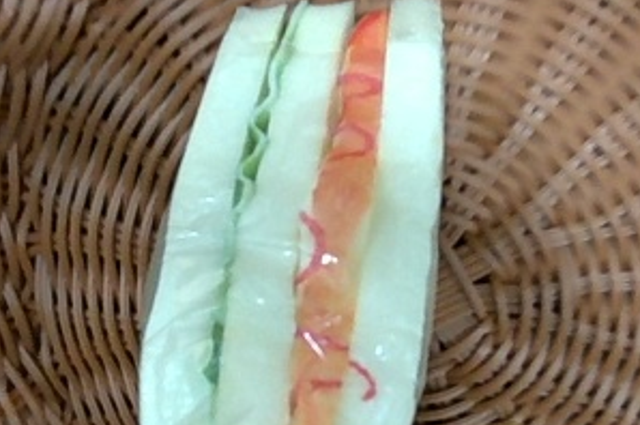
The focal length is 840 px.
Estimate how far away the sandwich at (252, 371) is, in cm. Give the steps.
Real size ≈ 4.7 cm
Opposite edges: (139, 360), (419, 389)
Apparent size = √((419 − 139)² + (389 − 360)²) = 281 px
Distance from the camera = focal length × real size / apparent size = 840 × 4.7 / 281 = 14.0 cm
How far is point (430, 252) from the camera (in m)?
0.151
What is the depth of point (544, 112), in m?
0.209
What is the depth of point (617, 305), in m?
0.218
